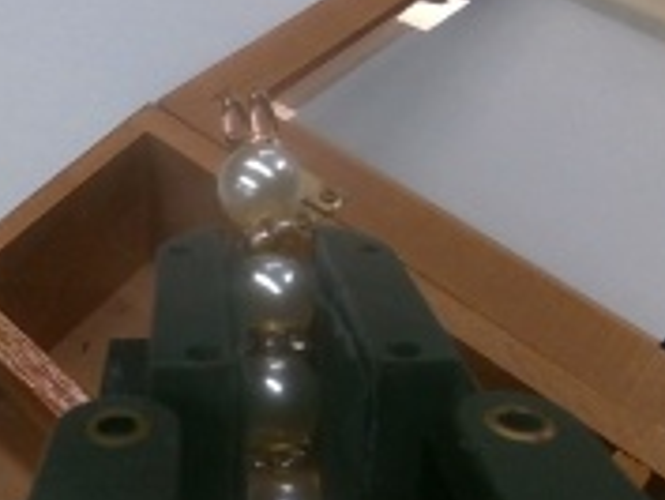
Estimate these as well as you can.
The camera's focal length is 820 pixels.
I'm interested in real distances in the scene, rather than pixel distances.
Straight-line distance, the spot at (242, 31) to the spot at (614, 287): 0.147 m.
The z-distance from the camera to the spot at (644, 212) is 0.247 m.
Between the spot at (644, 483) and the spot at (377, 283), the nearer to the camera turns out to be the spot at (377, 283).
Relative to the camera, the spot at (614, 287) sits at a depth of 0.232 m.
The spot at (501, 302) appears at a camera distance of 0.171 m.
